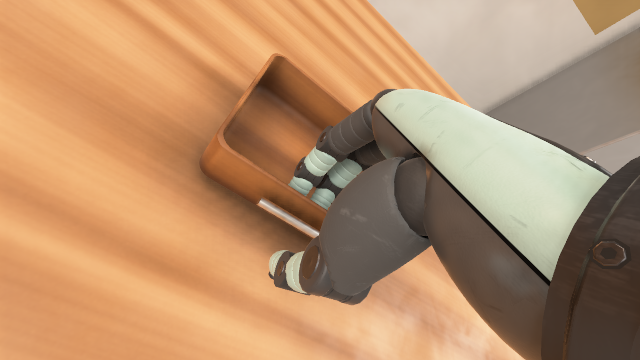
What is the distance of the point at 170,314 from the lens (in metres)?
0.145

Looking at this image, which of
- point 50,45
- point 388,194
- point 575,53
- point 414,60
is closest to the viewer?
point 388,194

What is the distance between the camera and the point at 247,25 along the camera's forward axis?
26.6 centimetres

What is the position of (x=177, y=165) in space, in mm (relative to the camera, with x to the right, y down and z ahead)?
(-87, -9, 177)

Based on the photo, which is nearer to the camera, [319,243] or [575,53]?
[319,243]

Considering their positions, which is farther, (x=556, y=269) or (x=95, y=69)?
(x=95, y=69)

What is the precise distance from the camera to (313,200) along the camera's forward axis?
185 mm

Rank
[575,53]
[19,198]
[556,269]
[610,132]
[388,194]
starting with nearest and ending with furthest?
[556,269]
[388,194]
[19,198]
[610,132]
[575,53]

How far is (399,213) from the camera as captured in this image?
7.6cm

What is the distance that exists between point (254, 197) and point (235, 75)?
11.1 cm

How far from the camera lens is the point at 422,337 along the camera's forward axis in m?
0.240

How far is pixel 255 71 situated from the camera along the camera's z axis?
0.248m

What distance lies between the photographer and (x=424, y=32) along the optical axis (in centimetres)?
109.6

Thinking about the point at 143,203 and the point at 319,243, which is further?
the point at 143,203

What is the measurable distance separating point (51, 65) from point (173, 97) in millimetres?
61

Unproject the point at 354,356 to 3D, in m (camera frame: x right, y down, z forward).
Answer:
(0.023, 0.120, 0.196)

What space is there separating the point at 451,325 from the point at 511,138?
10.31 inches

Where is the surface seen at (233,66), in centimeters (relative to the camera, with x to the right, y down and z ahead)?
(-7.0, -9.2, 23.6)

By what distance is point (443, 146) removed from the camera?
0.071m

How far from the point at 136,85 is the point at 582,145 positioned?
3.696 ft

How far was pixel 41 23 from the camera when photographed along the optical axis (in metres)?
0.163

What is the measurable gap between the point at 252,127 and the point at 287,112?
4.1 centimetres

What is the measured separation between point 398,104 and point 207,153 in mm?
113
